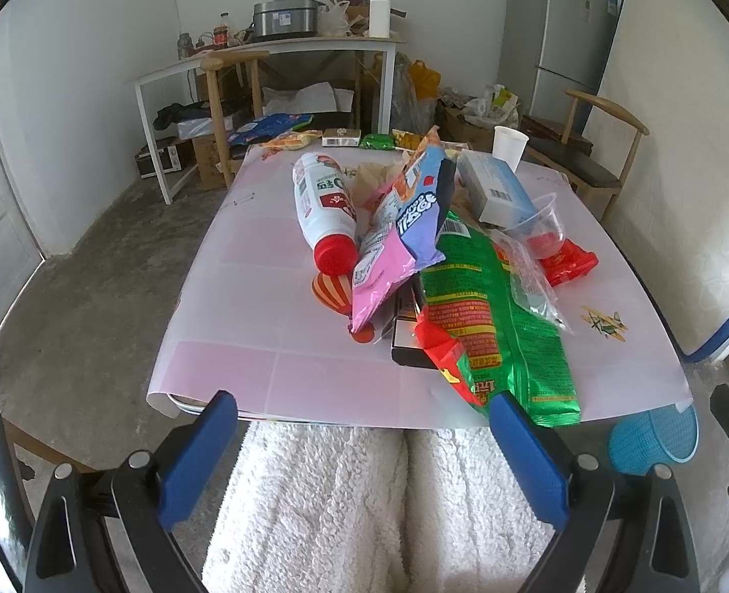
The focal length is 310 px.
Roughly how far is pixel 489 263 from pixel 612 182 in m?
1.117

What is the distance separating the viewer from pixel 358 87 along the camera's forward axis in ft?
5.008

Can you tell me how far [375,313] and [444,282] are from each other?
68 mm

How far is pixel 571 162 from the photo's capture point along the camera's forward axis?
0.912 metres

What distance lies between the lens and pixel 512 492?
6.98 inches

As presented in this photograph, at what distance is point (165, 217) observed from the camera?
1.253m

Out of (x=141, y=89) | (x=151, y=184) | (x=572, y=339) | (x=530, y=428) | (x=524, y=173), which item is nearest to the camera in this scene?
(x=530, y=428)

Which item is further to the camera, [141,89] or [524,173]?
[141,89]

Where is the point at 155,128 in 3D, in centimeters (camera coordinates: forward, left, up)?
(111.6, 101.9, 84.0)

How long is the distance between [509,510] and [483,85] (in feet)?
8.335

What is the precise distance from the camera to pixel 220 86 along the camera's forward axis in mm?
1456

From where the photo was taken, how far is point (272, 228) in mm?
366

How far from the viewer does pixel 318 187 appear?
32.5 cm

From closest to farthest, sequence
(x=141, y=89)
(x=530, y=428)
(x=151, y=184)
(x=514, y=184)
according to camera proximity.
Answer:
(x=530, y=428), (x=514, y=184), (x=141, y=89), (x=151, y=184)

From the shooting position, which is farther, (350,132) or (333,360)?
(350,132)

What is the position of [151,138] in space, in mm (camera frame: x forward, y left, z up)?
(1087, 1007, 763)

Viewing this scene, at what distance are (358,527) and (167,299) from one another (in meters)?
1.001

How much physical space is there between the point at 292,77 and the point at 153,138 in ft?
3.468

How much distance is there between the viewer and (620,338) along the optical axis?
0.863 feet

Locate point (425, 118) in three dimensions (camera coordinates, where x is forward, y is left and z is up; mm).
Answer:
(1674, -377, 1098)

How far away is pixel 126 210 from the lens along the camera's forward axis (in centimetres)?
134.1

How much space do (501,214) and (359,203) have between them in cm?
18.1

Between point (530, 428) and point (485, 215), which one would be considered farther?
point (485, 215)
